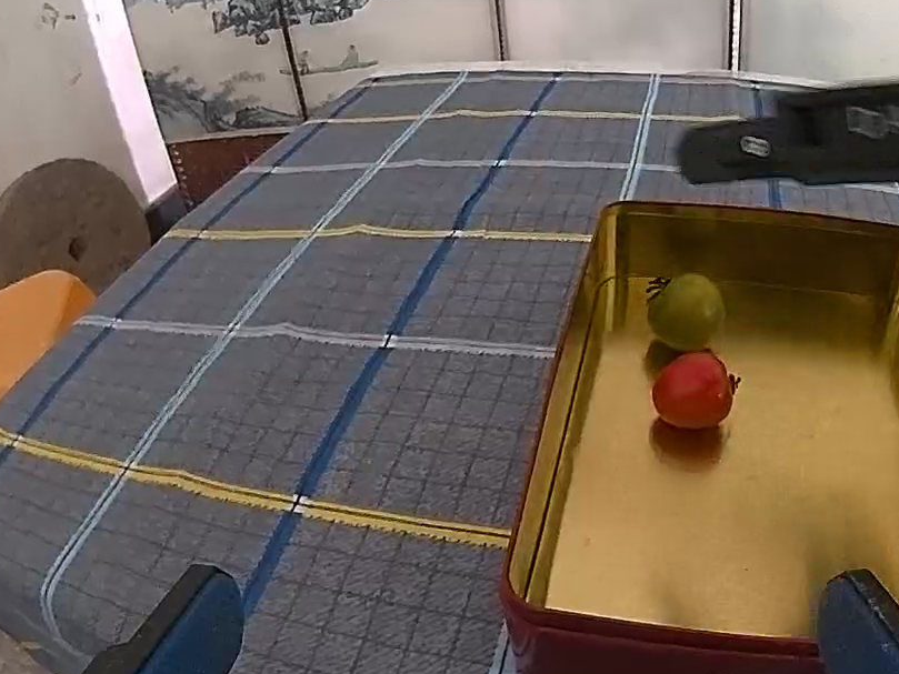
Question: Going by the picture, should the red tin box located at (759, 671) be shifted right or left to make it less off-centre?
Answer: left

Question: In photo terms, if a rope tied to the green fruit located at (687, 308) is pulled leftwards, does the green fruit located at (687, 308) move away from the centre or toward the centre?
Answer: toward the centre

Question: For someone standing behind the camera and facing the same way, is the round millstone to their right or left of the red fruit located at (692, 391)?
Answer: left

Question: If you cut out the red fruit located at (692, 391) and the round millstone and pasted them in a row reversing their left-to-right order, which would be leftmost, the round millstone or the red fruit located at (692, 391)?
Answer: the red fruit

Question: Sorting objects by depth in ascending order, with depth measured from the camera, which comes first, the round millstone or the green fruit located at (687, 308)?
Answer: the green fruit

